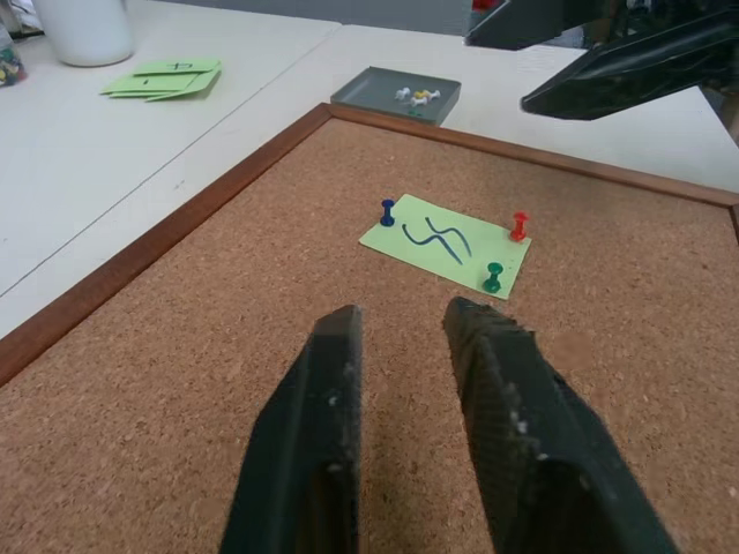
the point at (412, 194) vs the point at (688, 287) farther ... the point at (412, 194)
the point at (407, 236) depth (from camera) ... 0.232 meters
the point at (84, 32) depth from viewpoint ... 0.420 meters
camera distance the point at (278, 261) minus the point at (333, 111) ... -0.124 meters
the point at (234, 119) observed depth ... 0.356 meters
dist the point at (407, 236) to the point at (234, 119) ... 0.205 meters
